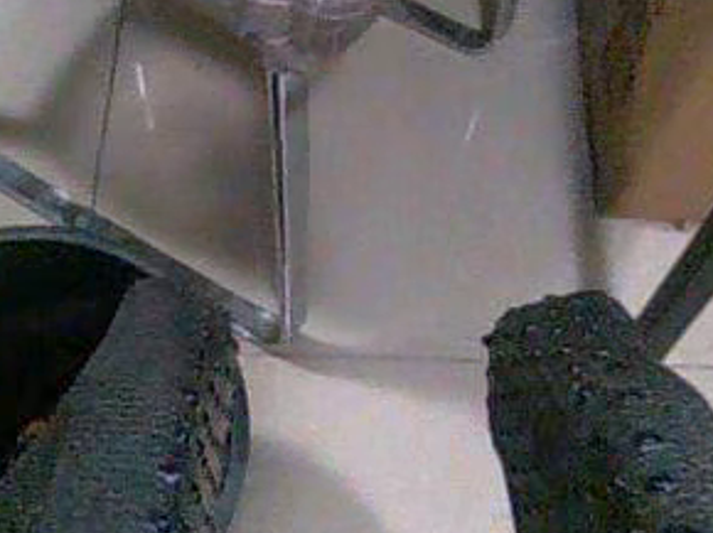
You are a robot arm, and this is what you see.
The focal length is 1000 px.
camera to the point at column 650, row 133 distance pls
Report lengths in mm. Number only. 781
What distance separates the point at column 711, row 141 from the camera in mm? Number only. 770
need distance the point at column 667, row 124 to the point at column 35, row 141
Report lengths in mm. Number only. 536
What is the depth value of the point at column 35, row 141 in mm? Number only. 876
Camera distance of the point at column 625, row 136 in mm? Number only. 827
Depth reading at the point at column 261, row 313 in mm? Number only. 813
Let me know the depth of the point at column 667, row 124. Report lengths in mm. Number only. 755
